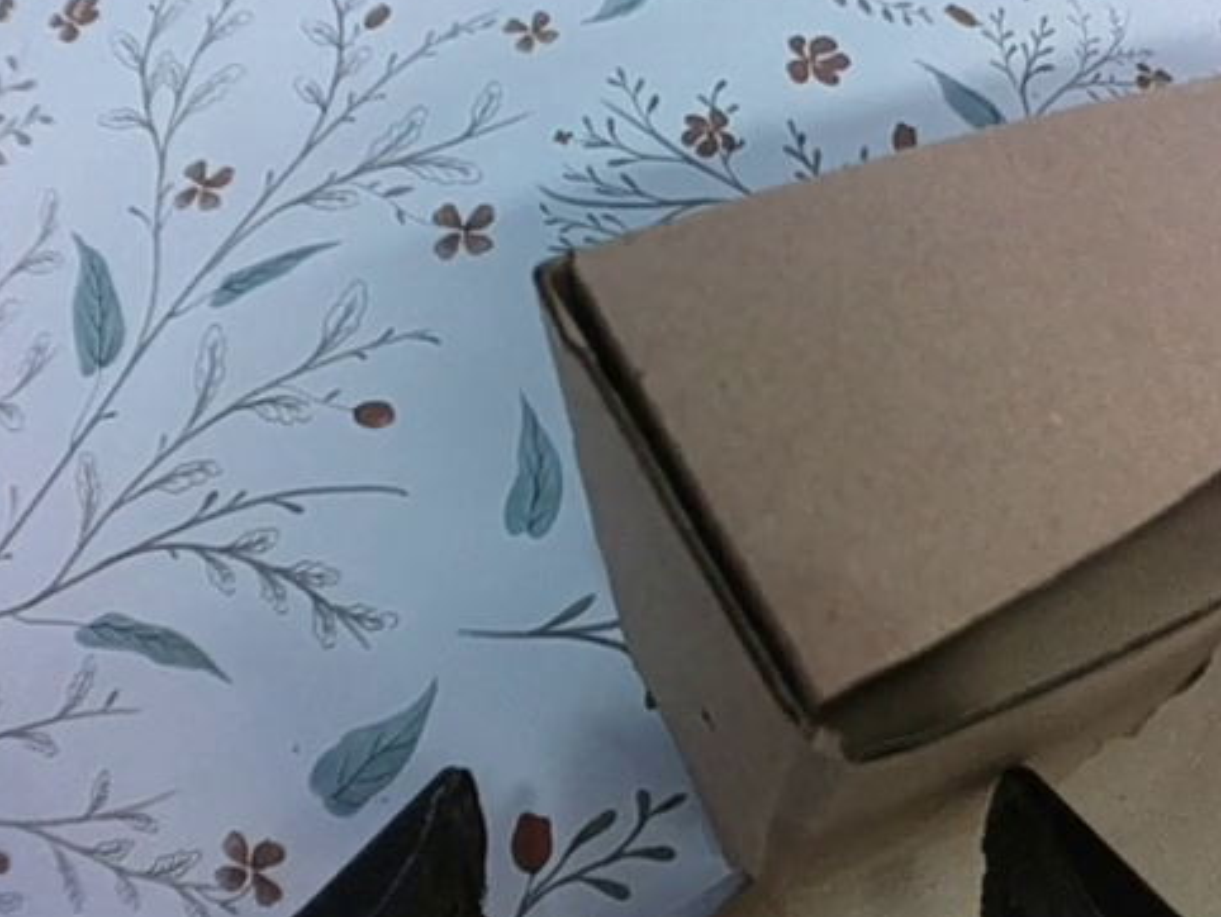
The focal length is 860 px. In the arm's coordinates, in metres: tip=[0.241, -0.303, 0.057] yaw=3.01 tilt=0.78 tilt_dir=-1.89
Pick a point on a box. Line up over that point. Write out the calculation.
Box: pixel (958, 431)
Going straight down, the gripper lands at: (681, 767)
Gap right in the image: about 0.009 m
Gap up in the image: about 0.037 m
Image right, in the arm's axes = (cos(yaw), sin(yaw)) = (cos(3.01), sin(3.01)) = (-0.991, 0.131)
Image up, in the arm's axes = (-sin(yaw), cos(yaw)) = (-0.131, -0.991)
Move = gap right * image right + gap up * image up = 0.009 * (-0.991, 0.131) + 0.037 * (-0.131, -0.991) = (-0.014, -0.035) m
Target = tip + move = (0.241, -0.303) + (-0.014, -0.035) = (0.227, -0.338) m
Length of the move = sqrt((-0.014)^2 + (-0.035)^2) = 0.038 m
Lined up before the move (within 0.02 m)? 0.038 >= 0.02, so no
